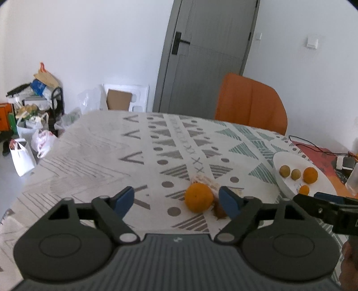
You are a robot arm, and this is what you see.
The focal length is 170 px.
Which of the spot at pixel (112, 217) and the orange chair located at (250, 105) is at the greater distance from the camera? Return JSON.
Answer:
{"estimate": "orange chair located at (250, 105)"}
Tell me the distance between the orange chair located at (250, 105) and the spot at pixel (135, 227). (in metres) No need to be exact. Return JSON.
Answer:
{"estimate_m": 0.82}
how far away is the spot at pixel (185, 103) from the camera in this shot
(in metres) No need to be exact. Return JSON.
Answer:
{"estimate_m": 1.69}
